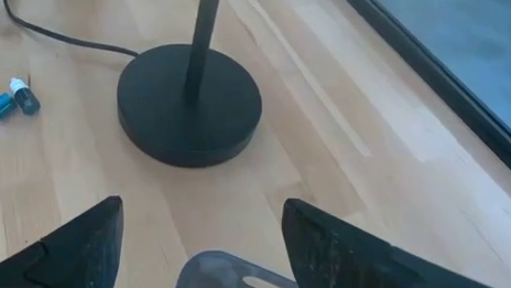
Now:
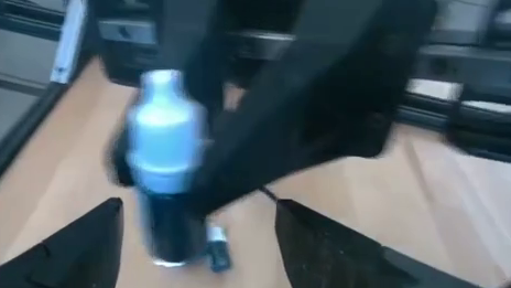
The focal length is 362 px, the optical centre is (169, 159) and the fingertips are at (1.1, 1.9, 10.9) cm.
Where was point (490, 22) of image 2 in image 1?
out of view
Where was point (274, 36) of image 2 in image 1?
out of view
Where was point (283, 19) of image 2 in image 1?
out of view
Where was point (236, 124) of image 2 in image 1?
out of view
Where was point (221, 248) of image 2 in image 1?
[24, 94]
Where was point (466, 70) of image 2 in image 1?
out of view
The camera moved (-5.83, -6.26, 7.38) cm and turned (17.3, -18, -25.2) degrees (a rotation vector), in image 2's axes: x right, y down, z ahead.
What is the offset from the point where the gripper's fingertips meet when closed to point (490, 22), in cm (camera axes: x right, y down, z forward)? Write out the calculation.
In image 1: out of view, so can't triangulate
Depth by eye: about 9.6 cm
Right of the camera: about 8.6 cm
Down from the camera: about -3.7 cm
From the fingertips = (right, down, depth) - fingertips = (8.6, -3.7, 9.6) - (1.1, 1.9, 10.9) = (7.5, -5.6, -1.3) cm
Between the fingers? no
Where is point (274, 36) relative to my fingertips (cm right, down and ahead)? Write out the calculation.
In image 1: out of view, so can't triangulate
Depth by eye: about 12.0 cm
Right of the camera = (x - centre x) * depth / focal length = (274 - 169) * 12.0 / 362 = 3.5 cm
Down from the camera = (y - centre y) * depth / focal length = (36 - 159) * 12.0 / 362 = -4.1 cm
From the fingertips = (right, down, depth) - fingertips = (3.5, -4.1, 12.0) - (1.1, 1.9, 10.9) = (2.4, -6.0, 1.1) cm
Between the fingers? no
